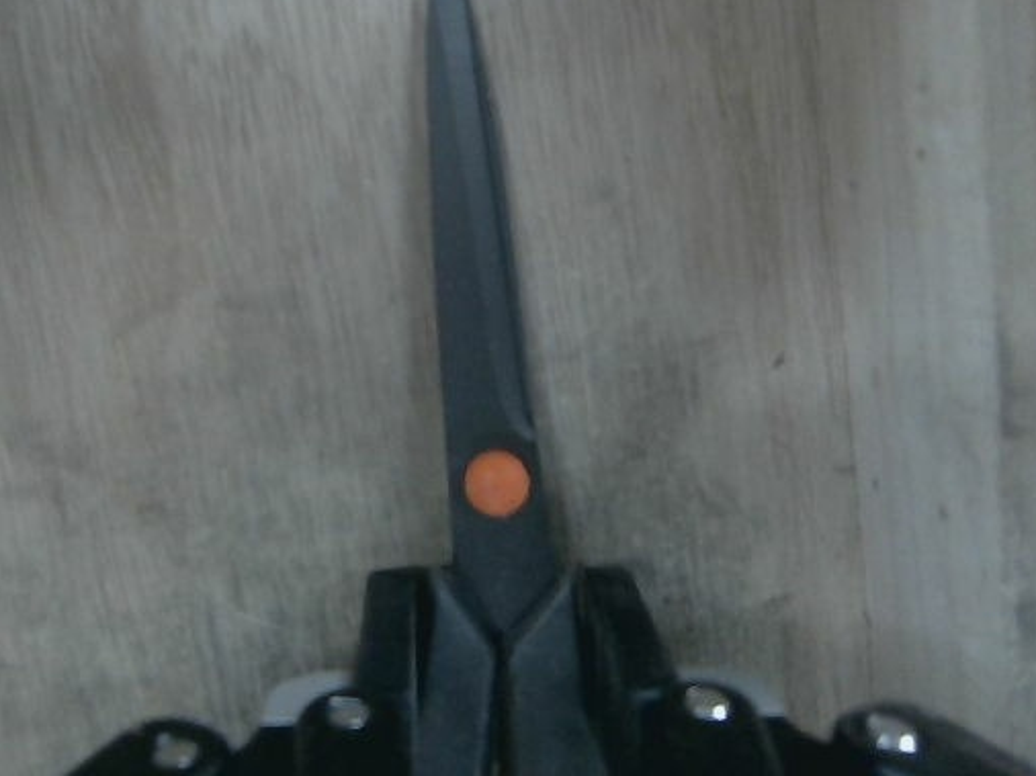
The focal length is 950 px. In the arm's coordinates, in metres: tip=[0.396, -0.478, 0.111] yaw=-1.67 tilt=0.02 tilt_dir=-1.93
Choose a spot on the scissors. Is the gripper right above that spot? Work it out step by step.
Scissors: pixel (512, 662)
Where the gripper would land: (498, 630)
Error right in the image ≈ 0.001 m
Error up in the image ≈ 0.002 m
Image right, in the arm's axes = (cos(yaw), sin(yaw)) = (cos(-1.67), sin(-1.67)) = (-0.099, -0.995)
Image up, in the arm's axes = (-sin(yaw), cos(yaw)) = (0.995, -0.099)
Move = error right × image right + error up × image up = 0.001 × (-0.099, -0.995) + 0.002 × (0.995, -0.099) = (0.002, -0.001) m
New position = tip + move = (0.396, -0.478) + (0.002, -0.001) = (0.398, -0.479) m
Length of the move = √(0.002² + (-0.001)²) = 0.002 m
Lined up (within 0.02 m)? 0.002 < 0.02, so yes
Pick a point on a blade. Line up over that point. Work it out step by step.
Blade: pixel (508, 570)
Where the gripper would land: (498, 630)
Error right in the image ≈ 0.001 m
Error up in the image ≈ 0.015 m
Image right, in the arm's axes = (cos(yaw), sin(yaw)) = (cos(-1.67), sin(-1.67)) = (-0.099, -0.995)
Image up, in the arm's axes = (-sin(yaw), cos(yaw)) = (0.995, -0.099)
Move = error right × image right + error up × image up = 0.001 × (-0.099, -0.995) + 0.015 × (0.995, -0.099) = (0.015, -0.002) m
New position = tip + move = (0.396, -0.478) + (0.015, -0.002) = (0.411, -0.480) m
Length of the move = √(0.015² + (-0.002)²) = 0.015 m
Lined up already (within 0.02 m)? 0.015 < 0.02, so yes
